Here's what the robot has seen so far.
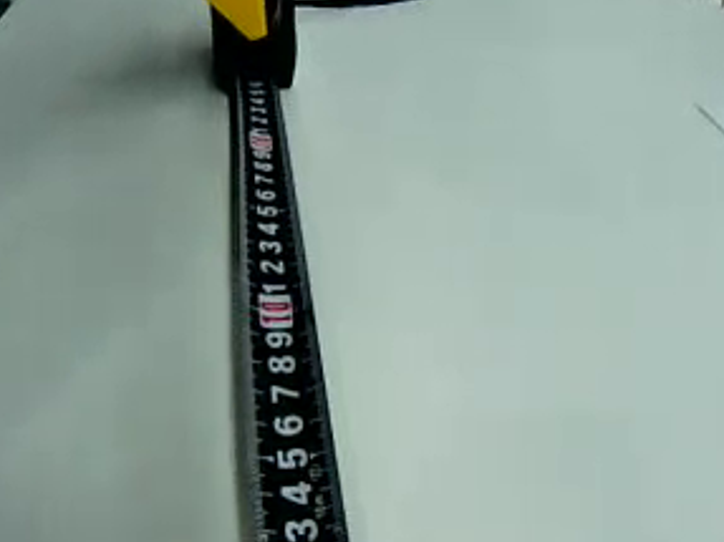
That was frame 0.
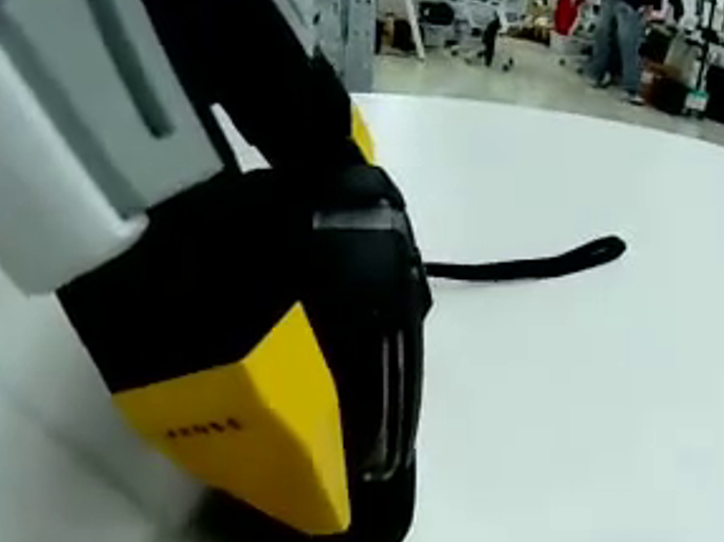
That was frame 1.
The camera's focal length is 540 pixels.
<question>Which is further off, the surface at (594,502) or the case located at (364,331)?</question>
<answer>the surface at (594,502)</answer>
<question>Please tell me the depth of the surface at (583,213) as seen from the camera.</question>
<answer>about 31.0 cm</answer>
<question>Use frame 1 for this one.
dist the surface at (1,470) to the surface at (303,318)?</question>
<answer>about 13.3 cm</answer>
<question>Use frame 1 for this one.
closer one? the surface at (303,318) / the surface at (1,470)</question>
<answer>the surface at (303,318)</answer>
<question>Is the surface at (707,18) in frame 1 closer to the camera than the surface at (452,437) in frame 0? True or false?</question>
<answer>false</answer>
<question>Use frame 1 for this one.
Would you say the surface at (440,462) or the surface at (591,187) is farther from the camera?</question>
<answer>the surface at (591,187)</answer>
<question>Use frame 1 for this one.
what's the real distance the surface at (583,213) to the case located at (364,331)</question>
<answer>about 25.3 cm</answer>
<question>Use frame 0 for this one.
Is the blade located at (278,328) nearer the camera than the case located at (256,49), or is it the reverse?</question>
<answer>the blade</answer>
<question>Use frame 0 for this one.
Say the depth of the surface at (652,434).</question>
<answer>about 16.1 cm</answer>
